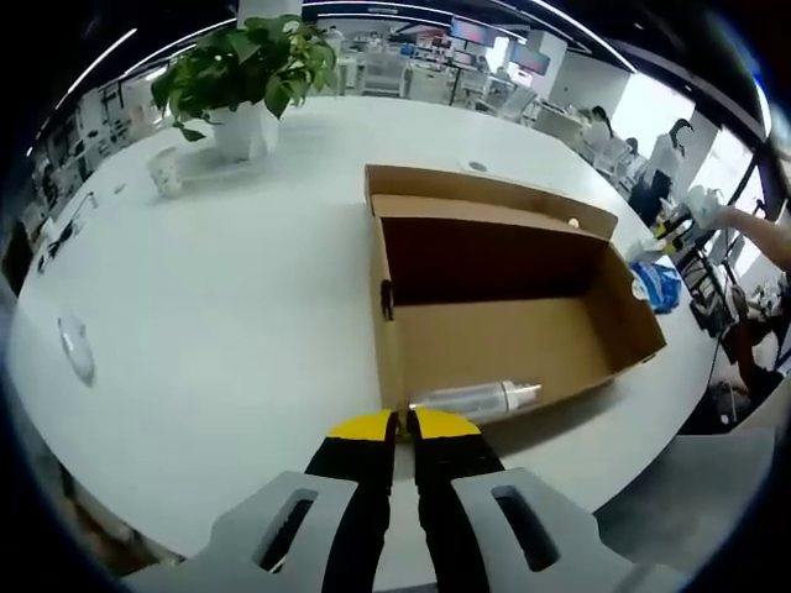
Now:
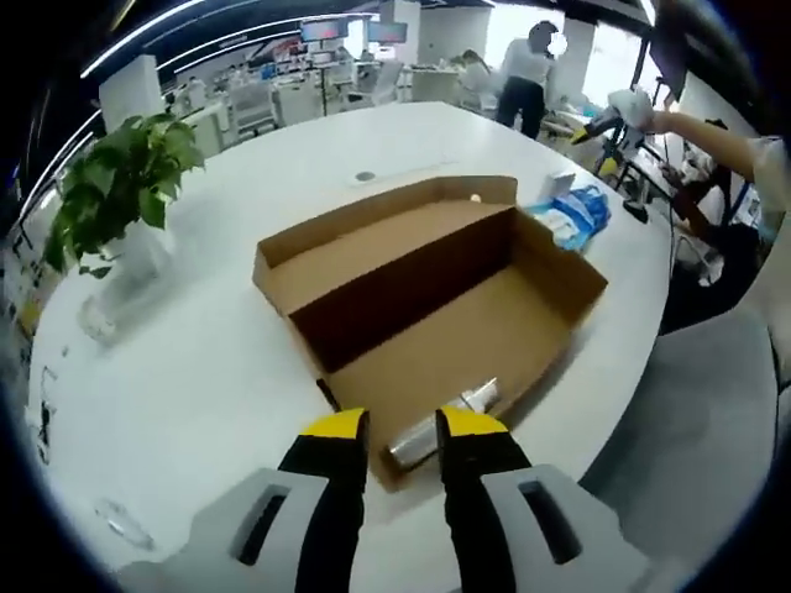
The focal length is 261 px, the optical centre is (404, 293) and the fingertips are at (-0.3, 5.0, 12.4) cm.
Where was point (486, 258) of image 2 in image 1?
[565, 279]
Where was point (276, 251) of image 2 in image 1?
[378, 181]
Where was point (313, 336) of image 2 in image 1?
[391, 257]
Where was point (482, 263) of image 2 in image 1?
[562, 281]
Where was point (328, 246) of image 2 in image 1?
[428, 199]
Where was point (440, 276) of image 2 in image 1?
[523, 269]
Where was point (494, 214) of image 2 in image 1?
[590, 237]
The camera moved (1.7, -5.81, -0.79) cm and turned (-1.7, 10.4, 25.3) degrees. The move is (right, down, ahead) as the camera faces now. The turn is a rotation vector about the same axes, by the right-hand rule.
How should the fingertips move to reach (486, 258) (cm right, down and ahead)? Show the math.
Same point in image 1: (565, 279)
Lens distortion: too large to triangulate
Depth: about 32.7 cm
Right of the camera: about 10.6 cm
Down from the camera: about -4.6 cm
From the fingertips = (right, down, depth) - fingertips = (10.6, -4.6, 32.7) - (-0.3, 5.0, 12.4) = (10.9, -9.6, 20.3) cm
Between the fingers? no
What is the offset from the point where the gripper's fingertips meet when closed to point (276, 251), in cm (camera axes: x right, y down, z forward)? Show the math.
Same point in image 1: (378, 181)
Lens distortion: small
With the camera's turn undone = (378, 181) rotated by (1.7, -10.4, -25.3) degrees = (279, 200)
Disparity in y = 200 - 251 = -51 px
Pixels from centre = 200 - 293 = -93 px
Depth = (focal length * move down - pixels from centre * move ahead) / disparity = (261 * (-5.81) - (-93) * (-0.79)) / (-51) = (-1516.41 - 73.47) / (-51) = -1589.88 / (-51) = 31.2 cm
Right of the camera: about -17.0 cm
Down from the camera: about -5.6 cm
From the fingertips = (right, down, depth) - fingertips = (-17.0, -5.6, 31.2) - (-0.3, 5.0, 12.4) = (-16.7, -10.6, 18.8) cm
Between the fingers? no
